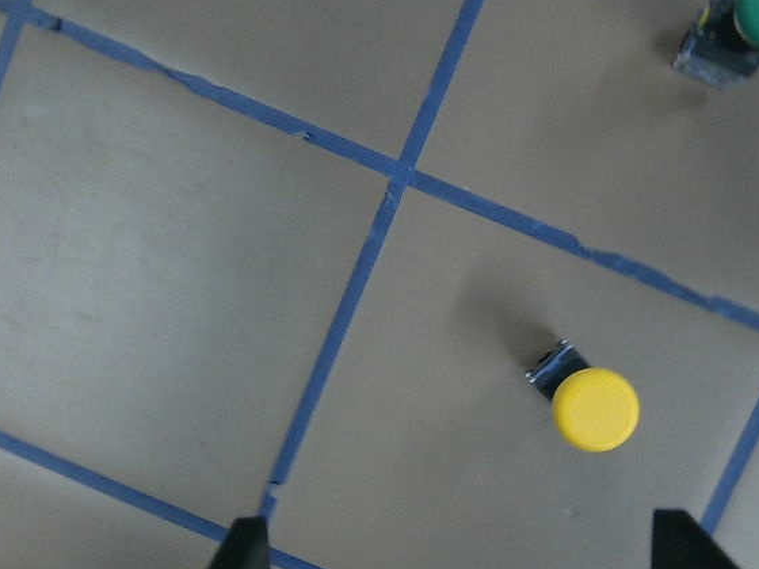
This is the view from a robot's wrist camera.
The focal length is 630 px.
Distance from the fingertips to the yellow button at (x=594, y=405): 14.3 cm.
